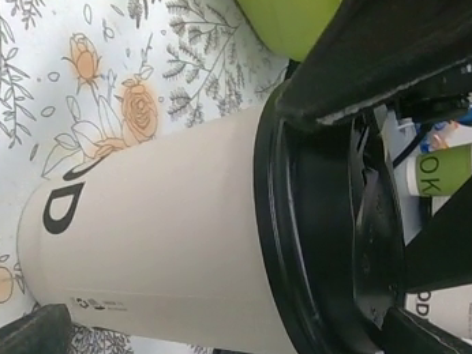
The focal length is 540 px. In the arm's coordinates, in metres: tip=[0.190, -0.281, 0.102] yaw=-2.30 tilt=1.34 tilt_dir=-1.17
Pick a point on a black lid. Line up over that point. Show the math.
Black lid: at (325, 194)
Spot straight below the gripper: (225, 318)
Error right in the picture ≈ -0.011 m (measured in the arm's xy plane; from this camera angle, the point appears right of the landing spot)
Error up in the picture ≈ 0.028 m
Picture right, in the arm's axes = (cos(yaw), sin(yaw)) = (cos(-2.30), sin(-2.30)) = (-0.666, -0.746)
Picture up, in the arm's axes = (-sin(yaw), cos(yaw)) = (0.746, -0.666)
Move = error right * picture right + error up * picture up = -0.011 * (-0.666, -0.746) + 0.028 * (0.746, -0.666) = (0.028, -0.010) m
New position = tip + move = (0.190, -0.281) + (0.028, -0.010) = (0.218, -0.291) m
Length of the move = sqrt(0.028^2 + (-0.010)^2) = 0.030 m
Lined up before the move (within 0.02 m)? 0.030 >= 0.02, so no
